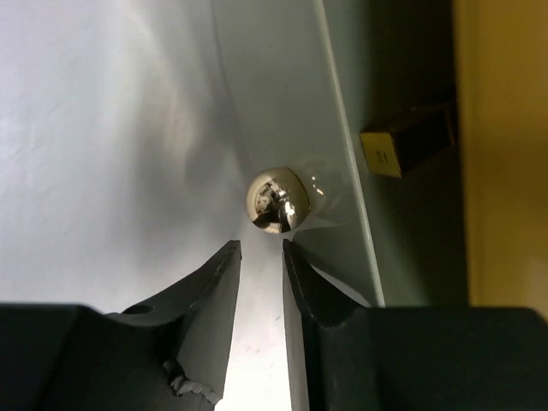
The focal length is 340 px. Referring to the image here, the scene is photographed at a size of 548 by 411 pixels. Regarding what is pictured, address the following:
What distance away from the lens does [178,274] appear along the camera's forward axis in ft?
0.55

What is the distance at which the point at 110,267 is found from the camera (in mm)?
153

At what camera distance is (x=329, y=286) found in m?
0.09

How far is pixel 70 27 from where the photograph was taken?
0.405ft

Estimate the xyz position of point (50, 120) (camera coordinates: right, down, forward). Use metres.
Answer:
(-0.086, -0.035, 0.128)

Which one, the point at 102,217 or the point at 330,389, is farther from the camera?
the point at 102,217

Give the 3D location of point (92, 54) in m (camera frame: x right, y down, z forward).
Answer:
(-0.070, -0.061, 0.129)

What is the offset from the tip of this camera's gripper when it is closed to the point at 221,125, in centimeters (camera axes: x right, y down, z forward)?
(-1.9, -5.7, 0.9)

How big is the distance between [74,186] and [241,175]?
0.07 meters

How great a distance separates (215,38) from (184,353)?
134 millimetres

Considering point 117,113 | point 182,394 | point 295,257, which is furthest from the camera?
point 117,113

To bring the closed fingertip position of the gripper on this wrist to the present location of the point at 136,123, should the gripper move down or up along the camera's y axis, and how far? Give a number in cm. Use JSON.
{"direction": "up", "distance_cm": 5.4}

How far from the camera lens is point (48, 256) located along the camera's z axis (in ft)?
0.46

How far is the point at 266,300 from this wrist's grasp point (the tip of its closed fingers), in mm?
60

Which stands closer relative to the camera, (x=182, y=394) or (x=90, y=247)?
(x=182, y=394)

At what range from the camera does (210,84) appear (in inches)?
5.95

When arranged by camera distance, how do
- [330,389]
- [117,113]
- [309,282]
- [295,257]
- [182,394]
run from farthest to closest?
[117,113] > [295,257] > [309,282] > [182,394] > [330,389]

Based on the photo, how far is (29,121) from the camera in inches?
4.94

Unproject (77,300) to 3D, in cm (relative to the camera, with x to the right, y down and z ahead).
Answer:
(-8.9, 4.1, 15.1)

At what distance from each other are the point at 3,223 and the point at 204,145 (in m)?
0.09

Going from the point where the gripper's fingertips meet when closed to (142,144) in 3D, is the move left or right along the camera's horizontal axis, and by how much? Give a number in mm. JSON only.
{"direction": "left", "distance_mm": 51}

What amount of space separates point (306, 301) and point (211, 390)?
0.04 meters

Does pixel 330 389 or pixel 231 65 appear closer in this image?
pixel 330 389

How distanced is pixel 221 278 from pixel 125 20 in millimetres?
109

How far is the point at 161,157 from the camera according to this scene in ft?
0.49

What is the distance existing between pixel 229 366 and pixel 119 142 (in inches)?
5.52

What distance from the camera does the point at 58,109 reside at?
0.13m
